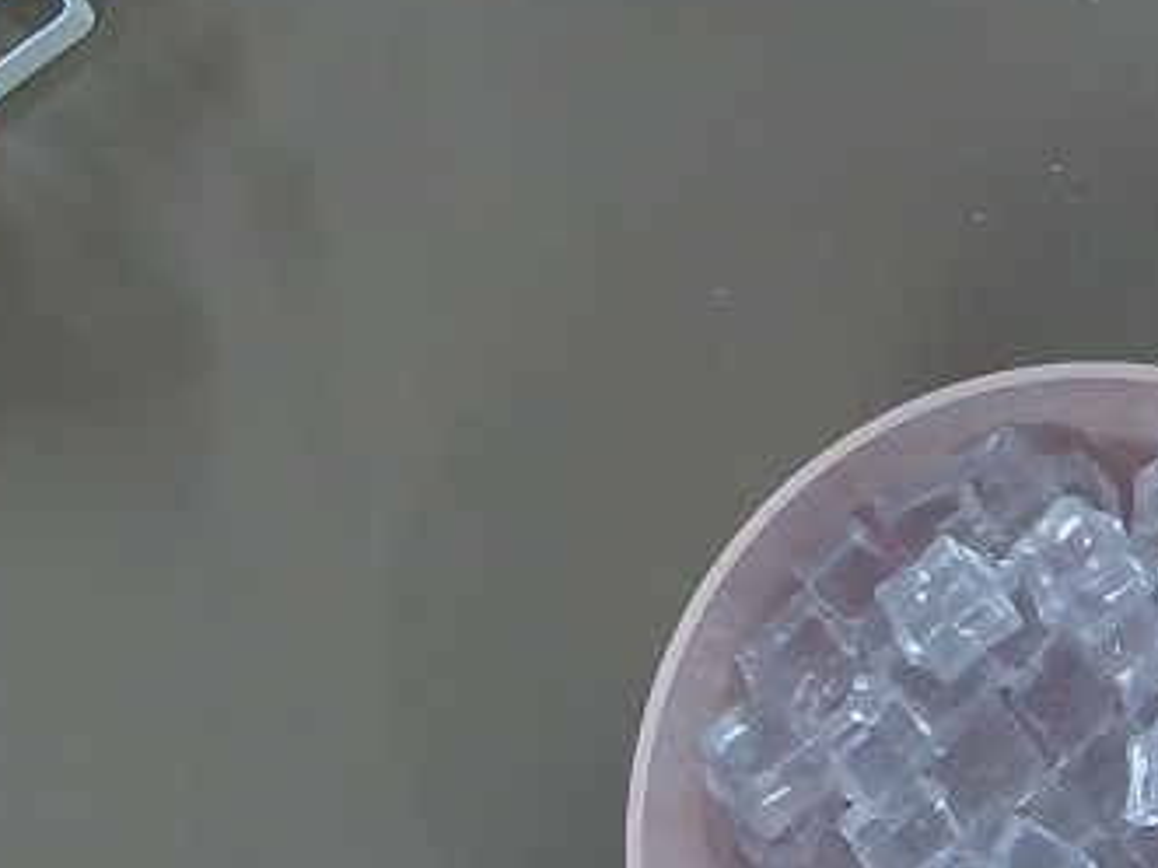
Query: how wide would u say the ice at pixel (x=949, y=614) is
(in mm)
Result: 27
Query: From this vantage point, how far off is the ice at pixel (x=949, y=614)? (in mm)
Result: 371
